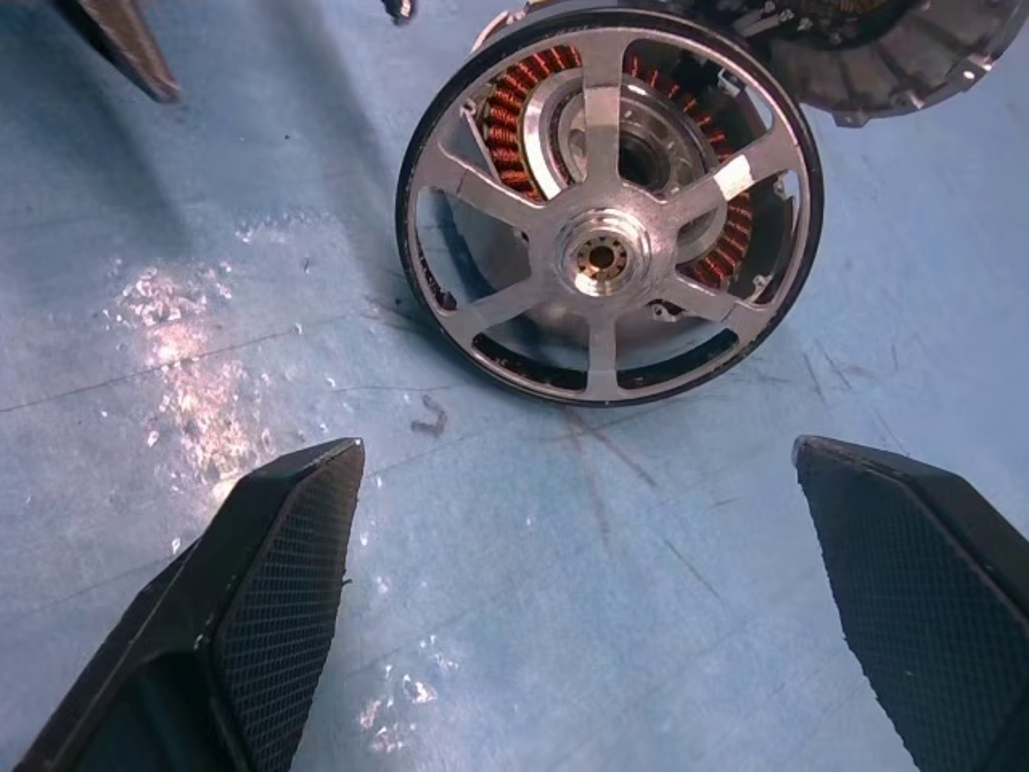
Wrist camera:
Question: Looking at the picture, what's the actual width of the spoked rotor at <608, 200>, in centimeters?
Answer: The spoked rotor at <608, 200> measures 9 centimeters across.

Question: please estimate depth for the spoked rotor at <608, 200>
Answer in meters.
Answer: The spoked rotor at <608, 200> sits 0.12 meters from the camera.

